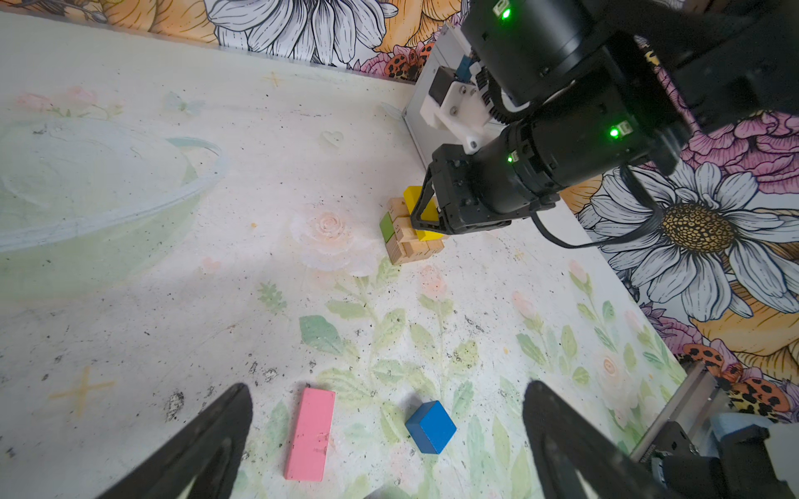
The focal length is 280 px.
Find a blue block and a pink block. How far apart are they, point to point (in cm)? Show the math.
Blue block: at (431, 427), depth: about 25.9 cm
Pink block: at (312, 435), depth: about 23.3 cm
Offset in the image plane: about 10.3 cm
Depth offset = 25.9 - 23.3 = 2.6 cm
Total distance = sqrt(offset in the image plane^2 + depth offset^2) = sqrt(10.3^2 + 2.6^2) = 10.6 cm
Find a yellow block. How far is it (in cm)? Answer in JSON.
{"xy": [409, 194], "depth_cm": 33.2}
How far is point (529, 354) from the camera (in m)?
0.385
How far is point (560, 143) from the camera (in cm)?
17.4
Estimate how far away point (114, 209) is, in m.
0.269
